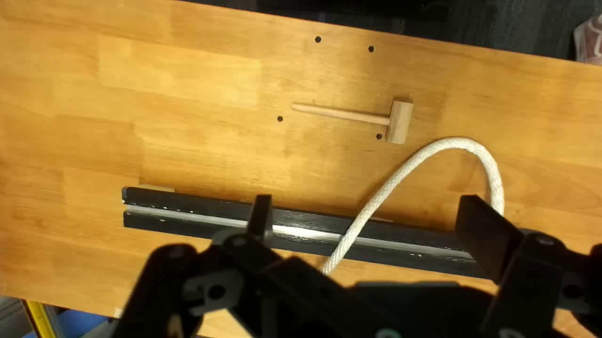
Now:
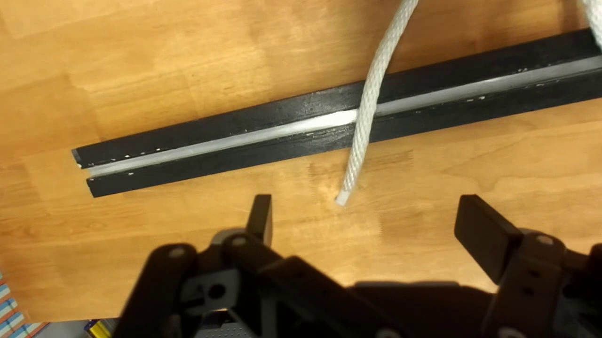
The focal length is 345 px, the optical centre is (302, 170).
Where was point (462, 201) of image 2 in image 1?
on the gripper
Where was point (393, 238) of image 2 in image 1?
hidden
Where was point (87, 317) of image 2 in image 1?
[61, 304]
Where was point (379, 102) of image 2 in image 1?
[358, 235]
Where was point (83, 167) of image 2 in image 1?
[125, 203]
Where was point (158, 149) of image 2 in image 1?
[191, 211]
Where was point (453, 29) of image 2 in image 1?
[417, 200]
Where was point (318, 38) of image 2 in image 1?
[330, 172]
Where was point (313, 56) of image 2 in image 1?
[322, 181]
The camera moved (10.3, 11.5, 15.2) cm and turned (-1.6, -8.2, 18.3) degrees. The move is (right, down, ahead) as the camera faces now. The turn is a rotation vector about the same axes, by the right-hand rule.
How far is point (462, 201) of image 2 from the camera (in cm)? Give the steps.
Match in image 1: it moves with the camera, so can't triangulate
Depth by eye ≈ 15.3 cm
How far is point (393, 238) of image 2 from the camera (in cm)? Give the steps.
Match in image 1: hidden, so can't triangulate
Depth by eye ≈ 47.2 cm
